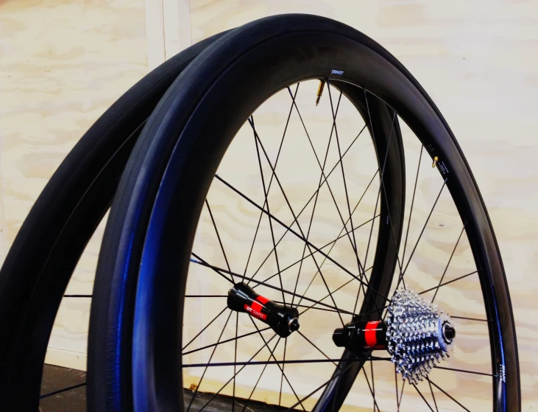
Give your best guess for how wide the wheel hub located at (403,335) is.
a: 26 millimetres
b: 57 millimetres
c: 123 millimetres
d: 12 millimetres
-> c
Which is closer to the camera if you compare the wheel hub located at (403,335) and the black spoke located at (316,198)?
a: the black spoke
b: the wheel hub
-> b
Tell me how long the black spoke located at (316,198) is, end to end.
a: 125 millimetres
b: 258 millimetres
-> b
